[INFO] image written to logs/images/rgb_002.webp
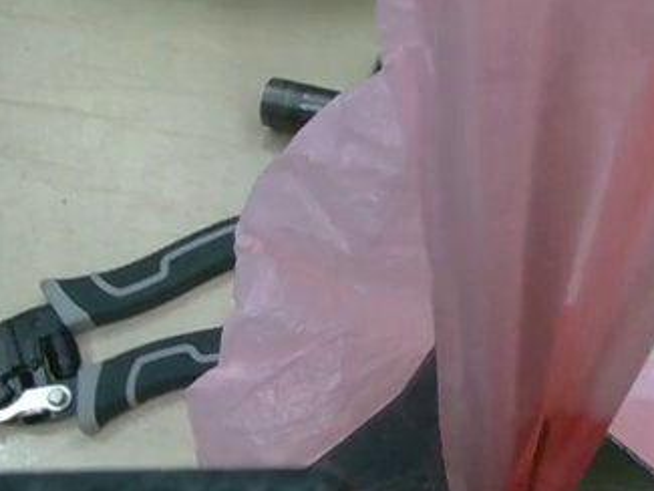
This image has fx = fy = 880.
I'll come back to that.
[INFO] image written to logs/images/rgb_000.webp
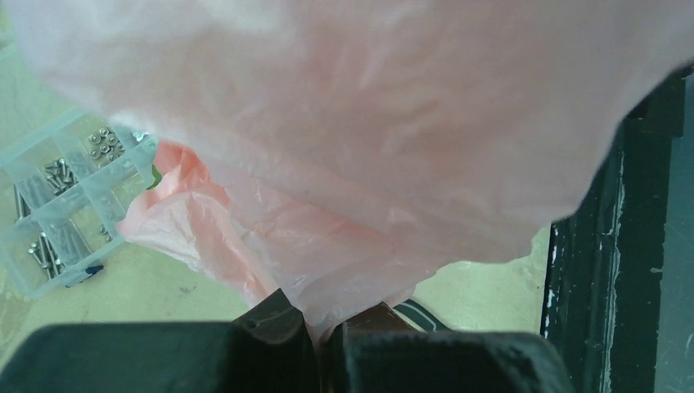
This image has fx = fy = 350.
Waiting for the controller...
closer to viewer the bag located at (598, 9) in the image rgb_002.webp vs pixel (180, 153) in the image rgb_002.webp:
The bag located at (598, 9) in the image rgb_002.webp
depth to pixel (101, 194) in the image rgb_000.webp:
36.4cm
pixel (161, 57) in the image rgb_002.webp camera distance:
37.7cm
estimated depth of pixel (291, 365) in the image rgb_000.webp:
5.3cm
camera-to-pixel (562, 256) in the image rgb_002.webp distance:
7.6cm
